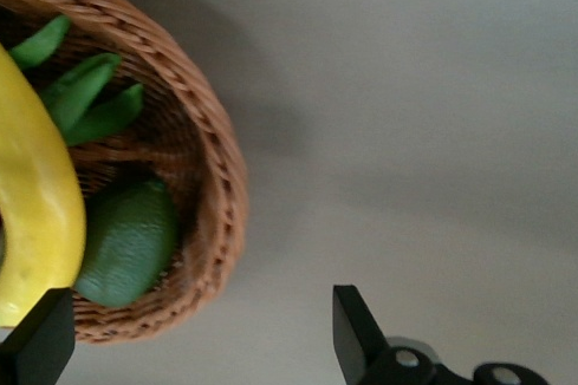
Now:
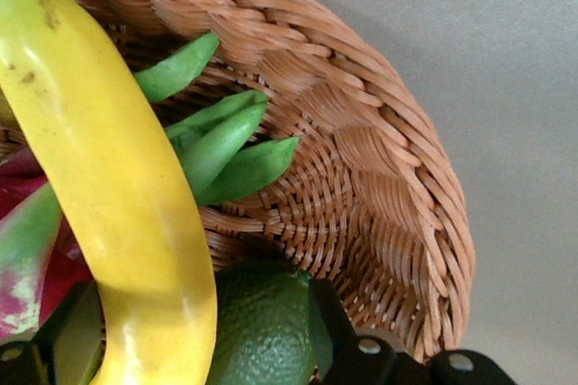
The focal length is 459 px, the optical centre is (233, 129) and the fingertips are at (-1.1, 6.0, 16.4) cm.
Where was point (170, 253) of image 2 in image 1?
[32, 158]
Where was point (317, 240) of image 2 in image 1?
[177, 162]
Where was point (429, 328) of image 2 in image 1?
[219, 201]
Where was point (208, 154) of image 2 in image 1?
[72, 99]
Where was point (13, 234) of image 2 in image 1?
out of view
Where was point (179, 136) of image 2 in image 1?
[56, 89]
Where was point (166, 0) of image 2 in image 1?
out of view
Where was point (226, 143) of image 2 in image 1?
[84, 91]
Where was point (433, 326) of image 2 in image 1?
[220, 199]
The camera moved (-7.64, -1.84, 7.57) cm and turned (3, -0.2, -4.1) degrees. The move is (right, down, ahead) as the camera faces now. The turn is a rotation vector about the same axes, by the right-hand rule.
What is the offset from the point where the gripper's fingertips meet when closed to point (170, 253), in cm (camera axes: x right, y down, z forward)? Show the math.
Same point in image 1: (32, 158)
Lens distortion: small
With the camera's turn undone = (32, 158) rotated by (-3, 0.2, 4.1) degrees = (31, 168)
Disparity in x = 31 - 170 = -139 px
Pixels from centre = 31 - 233 = -202 px
Depth = (focal length × move right - pixels from centre × move ahead) / disparity = (459 × (-7.64) - (-202) × 7.57) / (-139) = (-3506.76 - (-1529.14)) / (-139) = -1977.62 / (-139) = 14.2 cm
Right of the camera = (x - centre x) × depth / focal length = (170 - 233) × 14.2 / 459 = -1.9 cm
Down from the camera = (y - centre y) × depth / focal length = (253 - 129) × 14.2 / 459 = 3.8 cm
Offset = (right, down, depth) - fingertips = (-1.9, 3.8, 14.2) - (-1.1, 6.0, 16.4) = (-0.8, -2.2, -2.2) cm
Is that point where the fingertips would close? no
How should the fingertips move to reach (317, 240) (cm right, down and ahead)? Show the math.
Same point in image 1: (177, 162)
Lens distortion: small
With the camera's turn undone = (177, 162) rotated by (-3, 0.2, 4.1) degrees = (175, 182)
Disparity in x = 175 - 317 = -142 px
Pixels from centre = 175 - 233 = -58 px
Depth = (focal length × move right - pixels from centre × move ahead) / disparity = (459 × (-7.64) - (-58) × 7.57) / (-142) = (-3506.76 - (-439.06)) / (-142) = -3067.7 / (-142) = 21.6 cm
Right of the camera = (x - centre x) × depth / focal length = (317 - 233) × 21.6 / 459 = 4.0 cm
Down from the camera = (y - centre y) × depth / focal length = (240 - 129) × 21.6 / 459 = 5.2 cm
Offset = (right, down, depth) - fingertips = (4.0, 5.2, 21.6) - (-1.1, 6.0, 16.4) = (5.1, -0.8, 5.2) cm
Is that point where the fingertips would close? no
